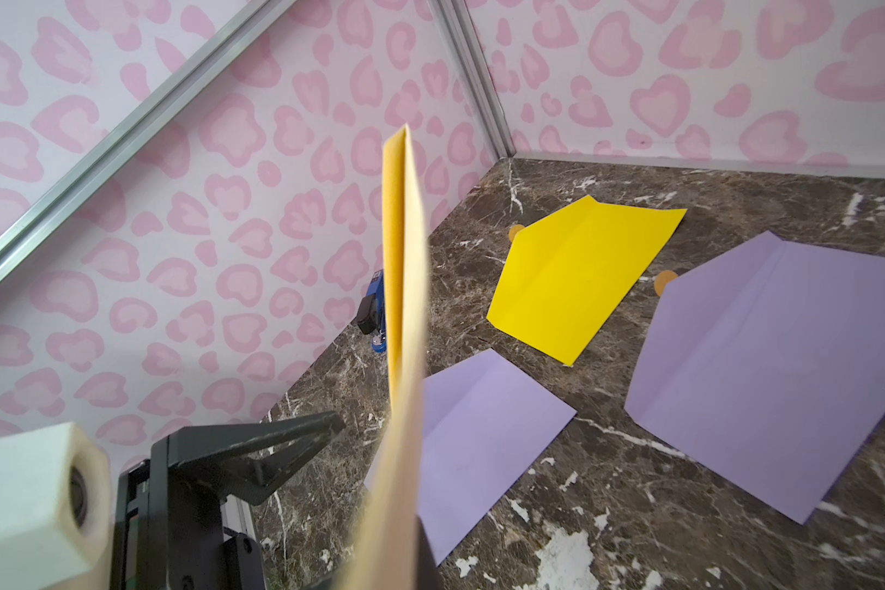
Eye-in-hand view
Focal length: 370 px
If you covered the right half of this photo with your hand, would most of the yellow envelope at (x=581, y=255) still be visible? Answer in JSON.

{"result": "no"}

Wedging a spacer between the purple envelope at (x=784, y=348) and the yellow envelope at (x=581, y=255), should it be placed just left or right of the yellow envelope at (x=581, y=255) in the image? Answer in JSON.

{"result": "right"}

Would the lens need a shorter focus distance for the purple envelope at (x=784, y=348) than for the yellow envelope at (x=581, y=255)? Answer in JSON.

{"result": "yes"}

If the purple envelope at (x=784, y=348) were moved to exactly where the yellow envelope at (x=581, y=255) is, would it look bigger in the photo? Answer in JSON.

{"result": "no"}

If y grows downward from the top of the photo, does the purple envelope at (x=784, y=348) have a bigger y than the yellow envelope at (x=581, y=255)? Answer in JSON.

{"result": "yes"}

